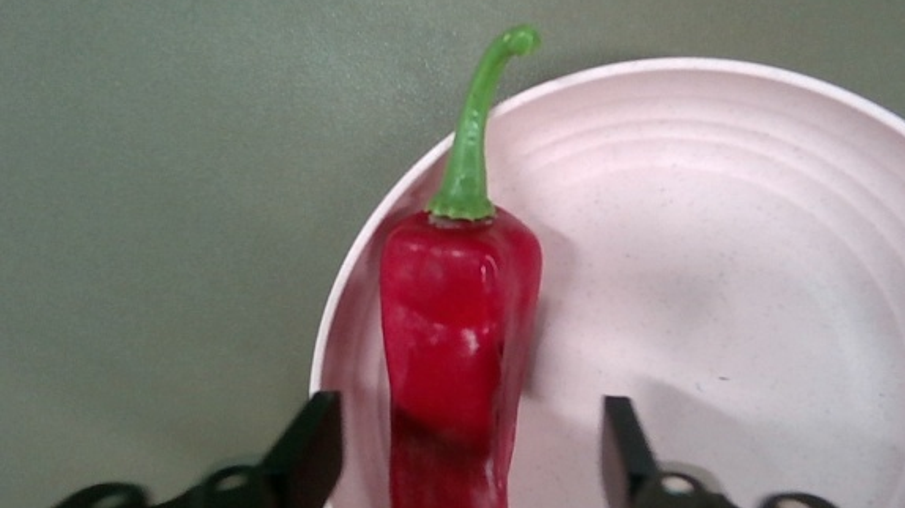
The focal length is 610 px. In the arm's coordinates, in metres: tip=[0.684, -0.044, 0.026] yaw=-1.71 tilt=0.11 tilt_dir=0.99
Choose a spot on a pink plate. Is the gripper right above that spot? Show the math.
Pink plate: at (776, 268)
Spot straight below the gripper: (471, 444)
Error right in the image ≈ 0.085 m
Error up in the image ≈ 0.045 m
Image right, in the arm's axes = (cos(yaw), sin(yaw)) = (cos(-1.71), sin(-1.71)) = (-0.139, -0.990)
Image up, in the arm's axes = (-sin(yaw), cos(yaw)) = (0.990, -0.139)
Move = error right · image right + error up · image up = 0.085 · (-0.139, -0.990) + 0.045 · (0.990, -0.139) = (0.033, -0.090) m
Goal = tip + move = (0.684, -0.044) + (0.033, -0.090) = (0.717, -0.134) m
Length of the move = √(0.033² + (-0.090)²) = 0.096 m
Lined up (within 0.02 m)? 0.096 ≥ 0.02, so no
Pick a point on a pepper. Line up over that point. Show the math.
Pepper: at (461, 265)
Spot straight below the gripper: (471, 444)
Error right in the image ≈ 0.000 m
Error up in the image ≈ 0.050 m
Image right, in the arm's axes = (cos(yaw), sin(yaw)) = (cos(-1.71), sin(-1.71)) = (-0.139, -0.990)
Image up, in the arm's axes = (-sin(yaw), cos(yaw)) = (0.990, -0.139)
Move = error right · image right + error up · image up = 0.000 · (-0.139, -0.990) + 0.050 · (0.990, -0.139) = (0.050, -0.007) m
Goal = tip + move = (0.684, -0.044) + (0.050, -0.007) = (0.734, -0.051) m
Length of the move = √(0.050² + (-0.007)²) = 0.050 m
Lined up already (within 0.02 m)? 0.050 ≥ 0.02, so no
